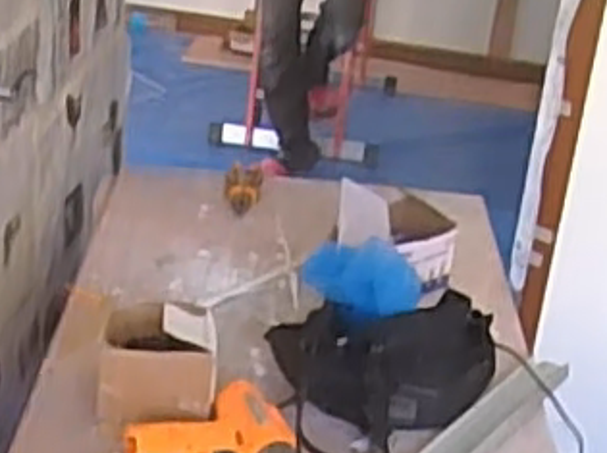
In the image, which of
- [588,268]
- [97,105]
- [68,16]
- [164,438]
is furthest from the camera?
[588,268]

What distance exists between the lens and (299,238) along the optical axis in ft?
5.377

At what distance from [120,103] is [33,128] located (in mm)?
372

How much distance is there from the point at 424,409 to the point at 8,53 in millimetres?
652

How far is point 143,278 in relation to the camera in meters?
1.526

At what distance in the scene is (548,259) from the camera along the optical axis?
6.661 ft

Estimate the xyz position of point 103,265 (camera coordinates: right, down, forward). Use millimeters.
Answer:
(-264, 52, 1541)

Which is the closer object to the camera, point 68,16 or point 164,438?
point 164,438

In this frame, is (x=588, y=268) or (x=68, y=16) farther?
(x=588, y=268)

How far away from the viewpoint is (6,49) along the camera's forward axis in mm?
1413

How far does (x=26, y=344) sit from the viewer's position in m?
1.621

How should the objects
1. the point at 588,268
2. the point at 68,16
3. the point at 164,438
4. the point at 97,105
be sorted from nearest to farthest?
the point at 164,438, the point at 68,16, the point at 97,105, the point at 588,268

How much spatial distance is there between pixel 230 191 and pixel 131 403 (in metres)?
0.595

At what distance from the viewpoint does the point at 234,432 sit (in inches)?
46.28

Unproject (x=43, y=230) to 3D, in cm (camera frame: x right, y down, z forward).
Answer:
(-37.0, 0.7, 167.4)

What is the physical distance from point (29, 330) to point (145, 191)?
0.275 metres

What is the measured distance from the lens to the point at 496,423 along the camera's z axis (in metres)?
1.285

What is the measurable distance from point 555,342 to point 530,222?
1.153 feet

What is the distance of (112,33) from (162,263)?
0.472 meters

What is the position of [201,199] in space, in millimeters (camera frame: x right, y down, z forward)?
(-152, -39, 1743)

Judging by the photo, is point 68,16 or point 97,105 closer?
point 68,16

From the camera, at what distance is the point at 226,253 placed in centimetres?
159.3

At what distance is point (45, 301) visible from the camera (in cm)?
169.7
